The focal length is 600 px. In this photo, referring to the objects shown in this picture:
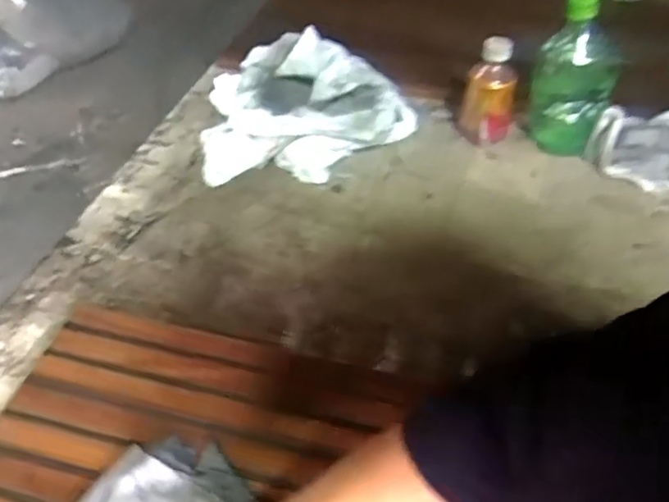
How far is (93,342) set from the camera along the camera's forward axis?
1.892 feet

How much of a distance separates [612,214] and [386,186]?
27.5 cm

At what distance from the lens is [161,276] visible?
2.149 ft

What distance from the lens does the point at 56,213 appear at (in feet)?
6.695

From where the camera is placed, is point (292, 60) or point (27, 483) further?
point (292, 60)

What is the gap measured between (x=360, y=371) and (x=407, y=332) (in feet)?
0.233

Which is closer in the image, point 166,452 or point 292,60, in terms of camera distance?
point 166,452

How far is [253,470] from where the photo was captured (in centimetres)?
49.4

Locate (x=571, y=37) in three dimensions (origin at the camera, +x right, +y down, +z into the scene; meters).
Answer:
(0.294, -0.264, 0.746)

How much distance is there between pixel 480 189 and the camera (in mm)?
768

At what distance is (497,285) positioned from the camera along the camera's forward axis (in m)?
0.637

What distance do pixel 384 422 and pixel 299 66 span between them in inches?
20.82

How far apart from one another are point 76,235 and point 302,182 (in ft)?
0.902

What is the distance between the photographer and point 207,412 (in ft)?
1.728

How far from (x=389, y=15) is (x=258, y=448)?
943 millimetres

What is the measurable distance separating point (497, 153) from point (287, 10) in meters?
0.644

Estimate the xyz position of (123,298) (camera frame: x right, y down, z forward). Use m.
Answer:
(-0.221, 0.049, 0.631)

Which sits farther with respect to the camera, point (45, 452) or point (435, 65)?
point (435, 65)

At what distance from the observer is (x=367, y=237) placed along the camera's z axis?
694 mm

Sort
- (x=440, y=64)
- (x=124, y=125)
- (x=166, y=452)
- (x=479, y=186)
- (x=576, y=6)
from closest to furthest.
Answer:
(x=166, y=452) → (x=576, y=6) → (x=479, y=186) → (x=440, y=64) → (x=124, y=125)

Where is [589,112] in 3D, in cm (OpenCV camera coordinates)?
(33.0, -17.9, 78.2)

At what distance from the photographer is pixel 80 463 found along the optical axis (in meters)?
0.501

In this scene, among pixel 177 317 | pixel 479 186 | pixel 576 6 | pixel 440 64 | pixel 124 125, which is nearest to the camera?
pixel 177 317
